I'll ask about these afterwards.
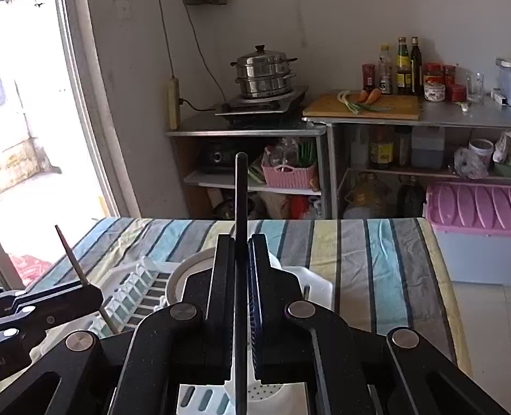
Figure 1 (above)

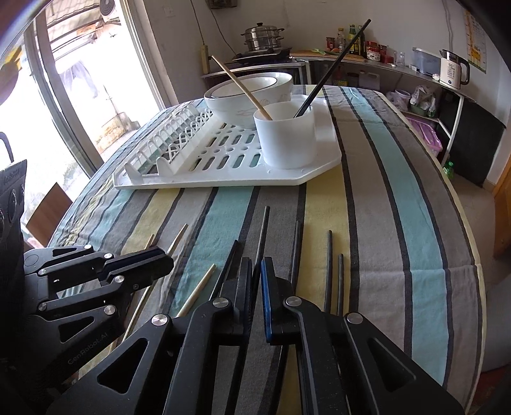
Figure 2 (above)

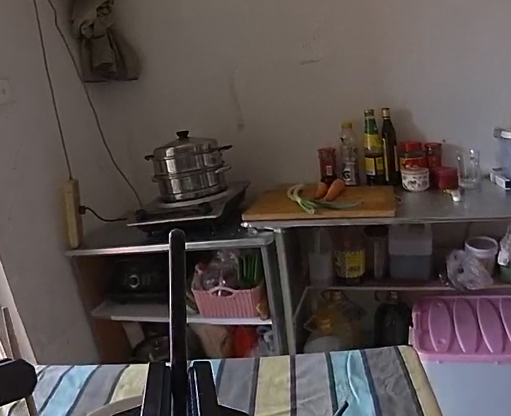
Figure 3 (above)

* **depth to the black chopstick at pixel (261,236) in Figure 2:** 0.18m.
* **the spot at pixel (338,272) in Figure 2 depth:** 0.15m.
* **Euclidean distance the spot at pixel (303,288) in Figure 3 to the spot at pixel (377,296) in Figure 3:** 0.30m.
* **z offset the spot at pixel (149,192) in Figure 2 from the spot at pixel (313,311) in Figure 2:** 0.20m.
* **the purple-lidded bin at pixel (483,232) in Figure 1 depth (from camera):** 1.05m.
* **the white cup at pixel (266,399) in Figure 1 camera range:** 0.28m.
